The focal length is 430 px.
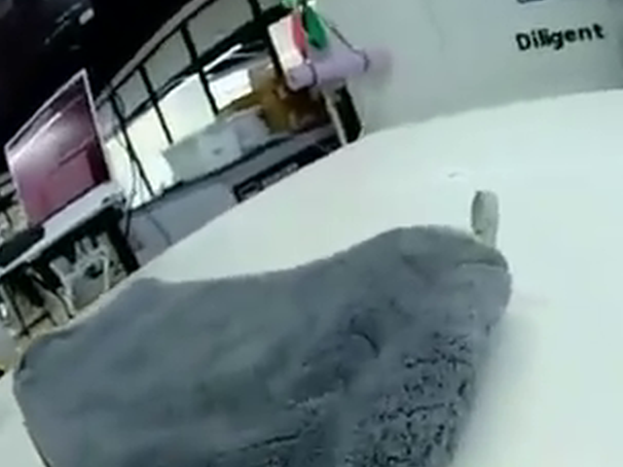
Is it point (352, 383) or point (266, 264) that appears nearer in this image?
point (352, 383)

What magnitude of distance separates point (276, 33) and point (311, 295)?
403.0 centimetres

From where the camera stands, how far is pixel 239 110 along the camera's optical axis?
3.072 metres

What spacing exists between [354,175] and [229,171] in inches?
67.13

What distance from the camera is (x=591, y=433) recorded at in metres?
0.108

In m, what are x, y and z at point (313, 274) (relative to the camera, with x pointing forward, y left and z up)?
(0.207, -0.001, -0.020)

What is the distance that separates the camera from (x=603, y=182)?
0.294 m

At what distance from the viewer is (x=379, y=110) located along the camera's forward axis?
106.91 inches

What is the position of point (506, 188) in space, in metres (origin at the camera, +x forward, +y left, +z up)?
(0.361, -0.172, 0.045)

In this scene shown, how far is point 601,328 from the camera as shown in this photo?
0.151 m

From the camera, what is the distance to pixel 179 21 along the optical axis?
430.0 cm

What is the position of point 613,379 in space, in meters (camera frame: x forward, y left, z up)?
(0.124, -0.110, -0.049)

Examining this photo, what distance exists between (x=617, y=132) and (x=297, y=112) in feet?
8.309

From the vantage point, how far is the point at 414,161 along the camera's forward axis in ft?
2.000

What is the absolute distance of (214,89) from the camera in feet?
14.858

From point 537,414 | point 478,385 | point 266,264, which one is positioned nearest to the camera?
point 537,414

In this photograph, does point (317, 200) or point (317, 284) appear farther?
point (317, 200)

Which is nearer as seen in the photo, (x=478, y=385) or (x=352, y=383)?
(x=352, y=383)

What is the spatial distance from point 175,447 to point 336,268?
4.14 inches

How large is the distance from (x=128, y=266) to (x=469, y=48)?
2.289m

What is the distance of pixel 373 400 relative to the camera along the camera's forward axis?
12.2 cm

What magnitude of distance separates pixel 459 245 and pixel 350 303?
0.172 ft

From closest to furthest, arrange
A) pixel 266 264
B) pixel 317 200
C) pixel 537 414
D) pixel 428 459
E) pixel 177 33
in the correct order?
1. pixel 428 459
2. pixel 537 414
3. pixel 266 264
4. pixel 317 200
5. pixel 177 33
